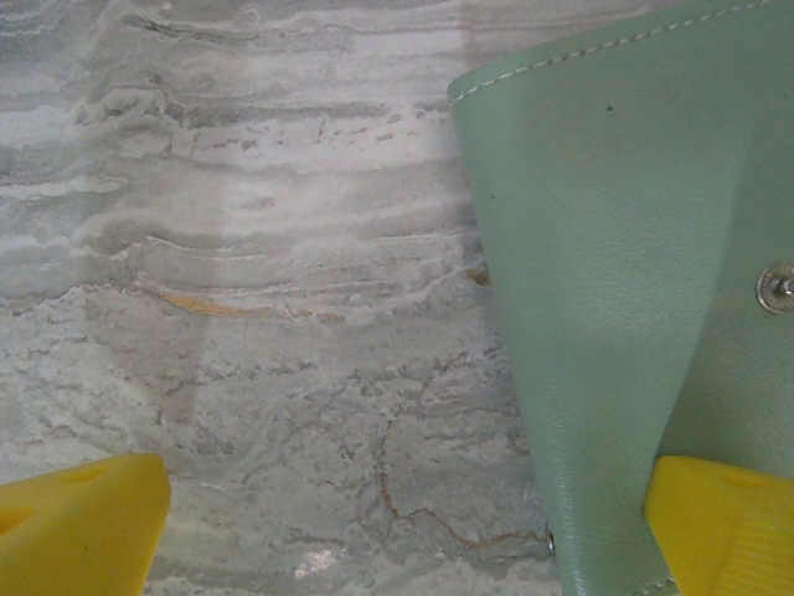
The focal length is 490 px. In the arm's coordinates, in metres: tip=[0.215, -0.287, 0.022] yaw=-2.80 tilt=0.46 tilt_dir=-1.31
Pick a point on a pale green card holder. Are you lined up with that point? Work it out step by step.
Pale green card holder: at (627, 148)
Where the gripper would land: (408, 467)
Offset right in the image ≈ 0.036 m
Offset up in the image ≈ 0.060 m
Image right, in the arm's axes = (cos(yaw), sin(yaw)) = (cos(-2.80), sin(-2.80)) = (-0.942, -0.335)
Image up, in the arm's axes = (-sin(yaw), cos(yaw)) = (0.335, -0.942)
Move = offset right · image right + offset up · image up = 0.036 · (-0.942, -0.335) + 0.060 · (0.335, -0.942) = (-0.014, -0.069) m
Target = tip + move = (0.215, -0.287) + (-0.014, -0.069) = (0.201, -0.356) m
Distance to move = √((-0.014)² + (-0.069)²) = 0.070 m
Lined up (within 0.02 m)? 0.070 ≥ 0.02, so no
